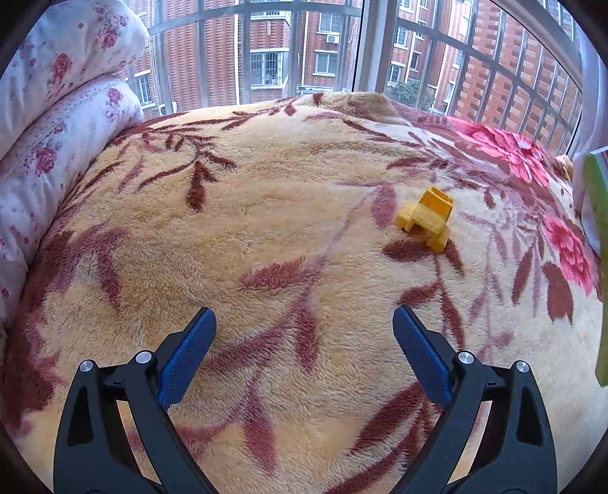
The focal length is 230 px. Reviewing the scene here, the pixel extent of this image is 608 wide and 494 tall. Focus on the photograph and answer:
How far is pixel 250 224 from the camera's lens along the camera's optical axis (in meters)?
0.162

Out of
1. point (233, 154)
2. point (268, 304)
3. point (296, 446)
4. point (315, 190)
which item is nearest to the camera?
point (296, 446)

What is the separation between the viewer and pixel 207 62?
1.275ft

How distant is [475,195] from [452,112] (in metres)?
0.443

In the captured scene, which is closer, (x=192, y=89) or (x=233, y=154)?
(x=233, y=154)

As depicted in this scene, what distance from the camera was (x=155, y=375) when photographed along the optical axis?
61mm

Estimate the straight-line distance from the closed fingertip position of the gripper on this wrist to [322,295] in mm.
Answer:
12

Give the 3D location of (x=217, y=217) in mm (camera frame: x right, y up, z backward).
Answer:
(-66, 22, -163)

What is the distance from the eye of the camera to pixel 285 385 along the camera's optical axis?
10.4 cm

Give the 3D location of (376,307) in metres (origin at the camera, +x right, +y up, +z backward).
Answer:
(0.042, -0.036, -0.132)

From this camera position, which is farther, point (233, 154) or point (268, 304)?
point (233, 154)

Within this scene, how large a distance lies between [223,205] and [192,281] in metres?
0.071

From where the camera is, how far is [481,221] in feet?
0.660

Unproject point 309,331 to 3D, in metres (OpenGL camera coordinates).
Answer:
(0.002, -0.045, -0.121)

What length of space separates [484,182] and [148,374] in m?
0.405

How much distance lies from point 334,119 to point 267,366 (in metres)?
0.323

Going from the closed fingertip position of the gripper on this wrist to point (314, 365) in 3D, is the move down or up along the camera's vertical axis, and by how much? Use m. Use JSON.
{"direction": "down", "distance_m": 0.027}

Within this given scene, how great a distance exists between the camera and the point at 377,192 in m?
0.206

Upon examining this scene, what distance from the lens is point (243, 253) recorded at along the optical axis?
144mm

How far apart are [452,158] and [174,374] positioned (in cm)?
39.4

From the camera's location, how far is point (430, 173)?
0.808ft

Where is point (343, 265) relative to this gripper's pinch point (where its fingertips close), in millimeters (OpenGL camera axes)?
(24, 23, -17)

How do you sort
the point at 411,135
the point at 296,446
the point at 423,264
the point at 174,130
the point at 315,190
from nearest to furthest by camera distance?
the point at 296,446 → the point at 423,264 → the point at 315,190 → the point at 174,130 → the point at 411,135

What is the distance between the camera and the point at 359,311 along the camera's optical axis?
0.427 feet

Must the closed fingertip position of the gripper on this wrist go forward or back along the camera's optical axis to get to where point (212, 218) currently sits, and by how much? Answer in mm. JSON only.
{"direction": "forward", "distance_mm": 31}

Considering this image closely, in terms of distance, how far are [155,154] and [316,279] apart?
0.821 feet

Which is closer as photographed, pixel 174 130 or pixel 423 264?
pixel 423 264
